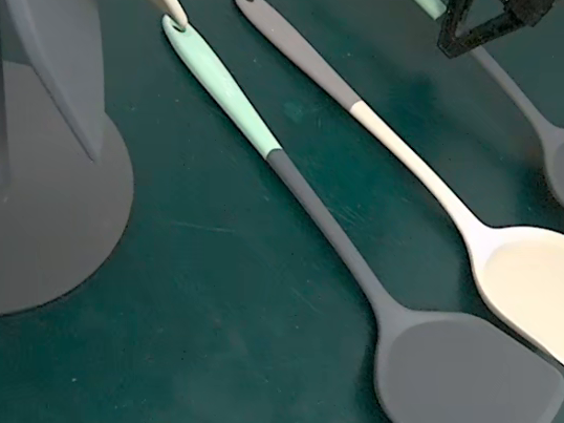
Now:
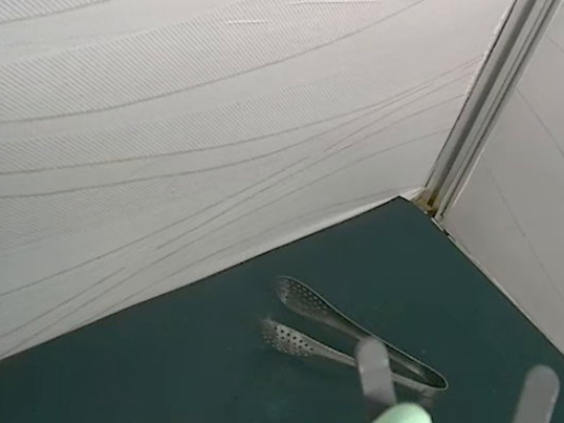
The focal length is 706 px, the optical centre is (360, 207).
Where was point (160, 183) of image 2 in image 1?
out of view
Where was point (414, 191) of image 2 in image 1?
out of view
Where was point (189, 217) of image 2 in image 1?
out of view
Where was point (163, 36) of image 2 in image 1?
out of view
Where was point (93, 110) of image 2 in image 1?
out of view
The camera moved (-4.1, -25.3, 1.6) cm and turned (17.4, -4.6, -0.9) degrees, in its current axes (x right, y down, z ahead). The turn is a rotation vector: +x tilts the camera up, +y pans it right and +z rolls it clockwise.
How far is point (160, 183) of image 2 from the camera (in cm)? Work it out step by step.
Same point in image 1: out of view, so can't triangulate
Estimated depth ~ 53.9 cm
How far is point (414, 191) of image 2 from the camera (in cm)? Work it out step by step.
Same point in image 1: out of view, so can't triangulate
Estimated depth ~ 84.7 cm
